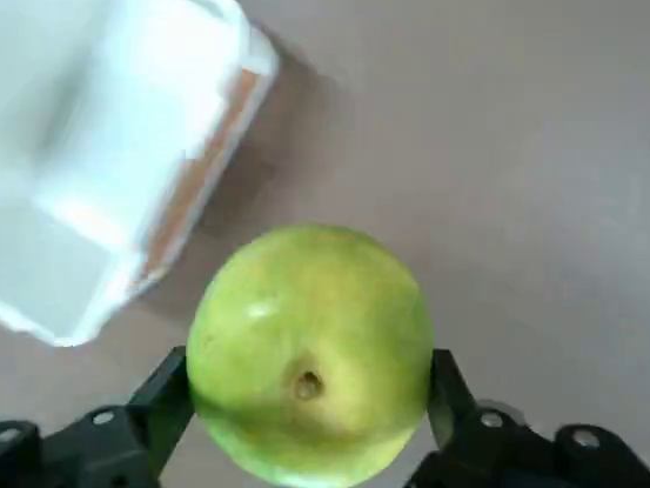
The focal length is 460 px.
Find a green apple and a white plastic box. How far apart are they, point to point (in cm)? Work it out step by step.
Green apple: pixel (310, 338), depth ≈ 11.8 cm
White plastic box: pixel (118, 75), depth ≈ 33.1 cm
Offset across the image ≈ 20.2 cm
Depth offset = 33.1 − 11.8 = 21.3 cm
Distance = √(offset across the image² + depth offset²) = √(20.2² + 21.3²) = 29.4 cm
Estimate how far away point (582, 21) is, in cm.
29.6
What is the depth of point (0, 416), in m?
0.411
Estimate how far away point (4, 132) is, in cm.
30.1
